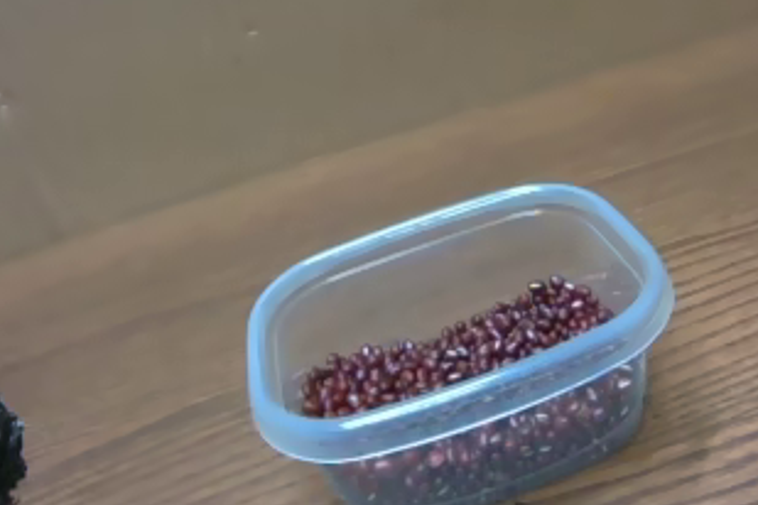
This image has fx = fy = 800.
Input: What depth would a depth sensor at the camera report for the bowl located at (430, 454) (centimetres)?
Output: Around 27 centimeters.
Input: How wide does the bowl located at (430, 454) measure (centimetres)?
Output: I'd estimate 15 centimeters.
